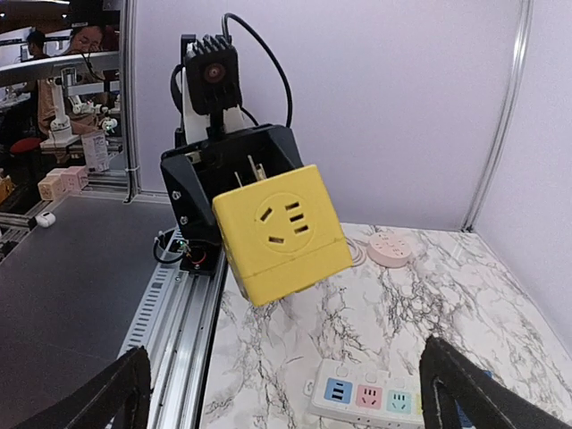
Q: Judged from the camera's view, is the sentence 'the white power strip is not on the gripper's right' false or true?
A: False.
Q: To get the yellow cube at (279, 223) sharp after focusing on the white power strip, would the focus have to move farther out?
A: No.
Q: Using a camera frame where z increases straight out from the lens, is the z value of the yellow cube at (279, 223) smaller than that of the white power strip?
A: Yes.
